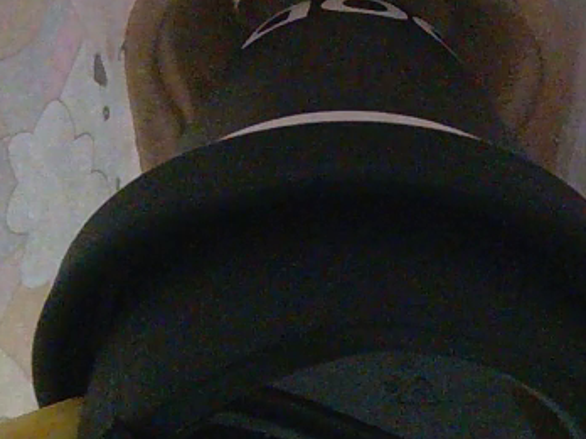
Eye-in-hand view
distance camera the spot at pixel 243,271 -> Approx. 7.1 cm
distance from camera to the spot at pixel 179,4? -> Approx. 13.7 cm
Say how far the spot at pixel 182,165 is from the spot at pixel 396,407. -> Approx. 3.6 cm
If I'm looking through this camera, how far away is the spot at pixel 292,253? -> Approx. 7.0 cm
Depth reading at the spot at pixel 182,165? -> Approx. 7.8 cm
